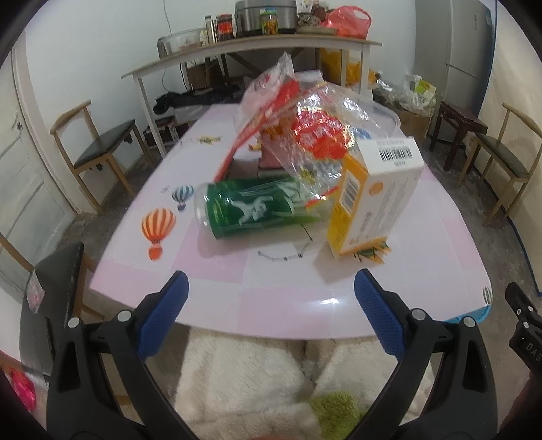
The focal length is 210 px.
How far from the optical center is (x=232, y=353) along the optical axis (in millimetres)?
185

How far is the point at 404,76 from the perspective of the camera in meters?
1.51

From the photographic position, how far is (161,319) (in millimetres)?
70

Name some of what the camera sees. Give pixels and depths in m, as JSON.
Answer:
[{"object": "tilted yellow-white box", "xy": [376, 200], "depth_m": 0.166}, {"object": "bench", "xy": [278, 298], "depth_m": 0.197}]

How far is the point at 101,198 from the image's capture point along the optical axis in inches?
44.92

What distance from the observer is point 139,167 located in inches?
55.75

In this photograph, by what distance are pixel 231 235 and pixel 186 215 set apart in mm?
90

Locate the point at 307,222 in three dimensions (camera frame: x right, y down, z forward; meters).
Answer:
(0.040, 0.007, 0.239)

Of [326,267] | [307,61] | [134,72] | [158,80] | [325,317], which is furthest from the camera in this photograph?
[307,61]

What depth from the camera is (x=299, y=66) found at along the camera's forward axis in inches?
56.34

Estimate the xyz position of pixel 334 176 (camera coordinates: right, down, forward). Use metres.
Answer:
(0.067, -0.044, 0.219)

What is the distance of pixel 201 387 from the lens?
6.22 inches

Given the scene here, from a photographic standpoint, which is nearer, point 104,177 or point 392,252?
point 392,252

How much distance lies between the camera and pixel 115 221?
1014 millimetres

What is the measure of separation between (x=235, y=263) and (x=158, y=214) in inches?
6.30

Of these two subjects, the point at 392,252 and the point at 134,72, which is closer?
the point at 392,252

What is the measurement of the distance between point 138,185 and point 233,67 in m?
1.40

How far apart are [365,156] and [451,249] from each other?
208 mm
